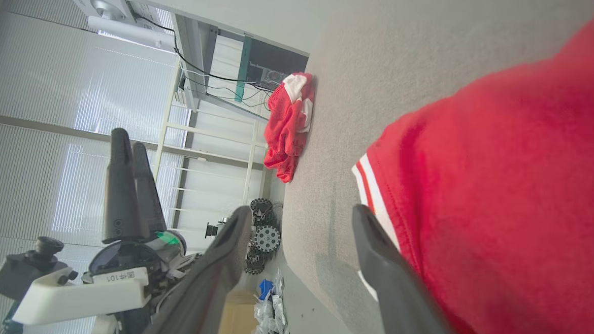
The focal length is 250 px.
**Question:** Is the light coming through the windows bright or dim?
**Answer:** Bright

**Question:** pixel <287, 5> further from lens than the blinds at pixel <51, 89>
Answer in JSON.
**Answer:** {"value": false}

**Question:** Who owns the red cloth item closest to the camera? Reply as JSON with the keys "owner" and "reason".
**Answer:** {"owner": null, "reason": "The photo can't show who owns it."}

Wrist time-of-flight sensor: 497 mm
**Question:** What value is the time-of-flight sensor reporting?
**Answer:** 497 mm

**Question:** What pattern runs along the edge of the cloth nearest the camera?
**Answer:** Red and white stripes

